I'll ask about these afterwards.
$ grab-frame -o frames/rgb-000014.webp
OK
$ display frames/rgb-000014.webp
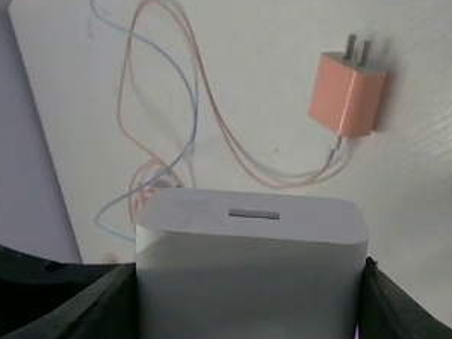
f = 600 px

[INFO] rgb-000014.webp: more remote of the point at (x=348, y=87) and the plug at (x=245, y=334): the point at (x=348, y=87)
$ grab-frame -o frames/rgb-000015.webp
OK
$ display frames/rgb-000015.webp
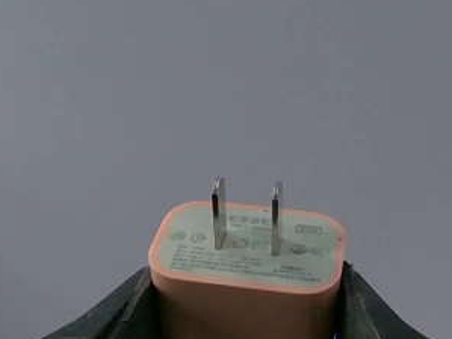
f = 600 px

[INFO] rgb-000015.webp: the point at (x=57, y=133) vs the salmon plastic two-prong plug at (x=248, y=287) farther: the point at (x=57, y=133)
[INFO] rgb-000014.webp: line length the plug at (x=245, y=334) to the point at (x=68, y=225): 79.4cm
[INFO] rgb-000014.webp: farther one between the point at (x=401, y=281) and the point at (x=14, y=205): the point at (x=14, y=205)
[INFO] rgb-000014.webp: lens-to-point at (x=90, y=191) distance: 80.5cm
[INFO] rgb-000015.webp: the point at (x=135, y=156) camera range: 59.7cm
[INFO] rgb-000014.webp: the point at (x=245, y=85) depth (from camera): 48.7cm
